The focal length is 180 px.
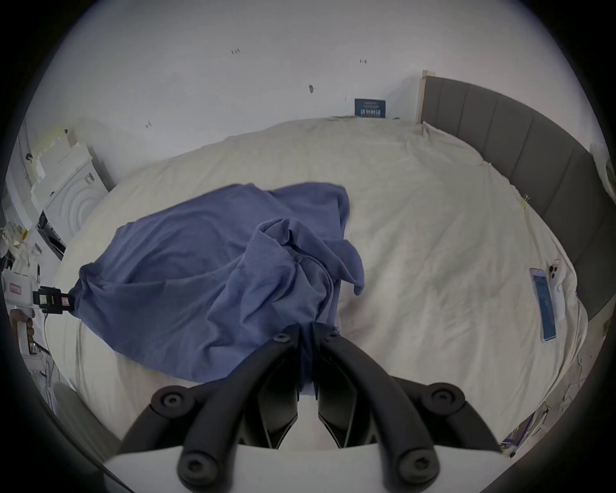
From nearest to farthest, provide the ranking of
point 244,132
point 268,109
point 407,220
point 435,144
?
point 407,220 → point 435,144 → point 268,109 → point 244,132

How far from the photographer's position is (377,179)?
1.161 ft

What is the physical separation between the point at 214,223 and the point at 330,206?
0.651 feet

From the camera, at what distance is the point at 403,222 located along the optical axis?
27.3cm

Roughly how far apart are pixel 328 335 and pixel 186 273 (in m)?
0.239

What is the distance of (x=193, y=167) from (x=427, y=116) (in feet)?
3.547

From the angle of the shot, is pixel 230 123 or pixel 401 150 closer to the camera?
pixel 401 150

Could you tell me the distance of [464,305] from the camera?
0.180 m

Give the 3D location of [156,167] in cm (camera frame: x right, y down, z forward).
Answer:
(-86.8, -45.6, 73.4)

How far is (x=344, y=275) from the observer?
0.168 m

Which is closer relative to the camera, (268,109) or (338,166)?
(338,166)

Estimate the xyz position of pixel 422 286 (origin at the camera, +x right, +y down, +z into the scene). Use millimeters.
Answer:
(151, 52, 207)

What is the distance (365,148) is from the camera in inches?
18.24

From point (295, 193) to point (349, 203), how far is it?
0.316 feet

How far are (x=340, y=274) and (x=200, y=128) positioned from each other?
1.105 m

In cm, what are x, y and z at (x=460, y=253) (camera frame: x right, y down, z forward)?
(24.2, 1.0, 22.4)

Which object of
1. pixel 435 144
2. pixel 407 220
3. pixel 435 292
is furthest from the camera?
pixel 435 144

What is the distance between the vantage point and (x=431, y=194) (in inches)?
12.18

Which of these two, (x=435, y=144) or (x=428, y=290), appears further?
(x=435, y=144)

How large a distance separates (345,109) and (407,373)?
107.1 cm

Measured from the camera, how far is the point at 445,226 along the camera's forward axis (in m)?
0.258

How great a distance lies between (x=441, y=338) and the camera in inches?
6.43

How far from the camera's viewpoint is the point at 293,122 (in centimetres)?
77.2
